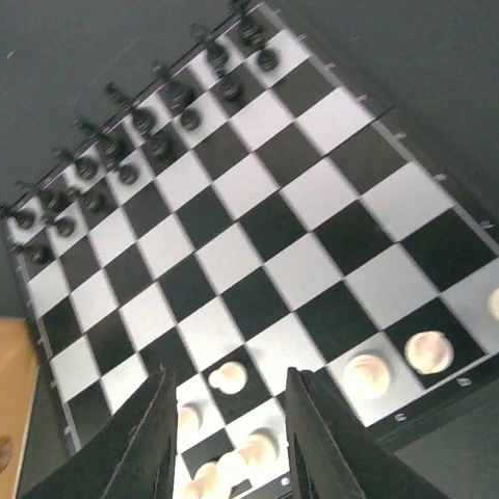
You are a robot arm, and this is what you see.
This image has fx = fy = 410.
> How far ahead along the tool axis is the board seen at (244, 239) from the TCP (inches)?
roughly 5.7 inches
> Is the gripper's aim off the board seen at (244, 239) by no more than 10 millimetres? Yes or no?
no
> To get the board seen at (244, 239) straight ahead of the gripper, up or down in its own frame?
down
